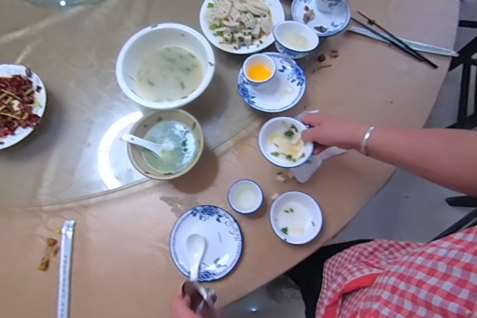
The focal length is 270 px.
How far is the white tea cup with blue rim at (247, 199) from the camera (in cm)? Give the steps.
Opposite edges: (227, 196), (263, 196)
Actual size: about 8.5 cm
Size in the image = 263 - 227 = 36 px
Distance = focal length * actual size / size in the image = 270 * 8.5 / 36 = 63.8 cm
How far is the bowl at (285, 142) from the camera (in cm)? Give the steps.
Opposite edges: (257, 144), (313, 144)
Actual size: about 11.7 cm
Size in the image = 313 - 257 = 56 px
Distance = focal length * actual size / size in the image = 270 * 11.7 / 56 = 56.4 cm
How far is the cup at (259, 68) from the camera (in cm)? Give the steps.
Opposite edges: (242, 69), (276, 69)
Actual size: about 8.3 cm
Size in the image = 276 - 242 = 34 px
Distance = focal length * actual size / size in the image = 270 * 8.3 / 34 = 65.9 cm
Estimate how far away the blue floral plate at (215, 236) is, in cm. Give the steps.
Opposite edges: (206, 204), (206, 282)
Actual size: about 17.8 cm
Size in the image = 282 - 204 = 78 px
Distance = focal length * actual size / size in the image = 270 * 17.8 / 78 = 61.6 cm
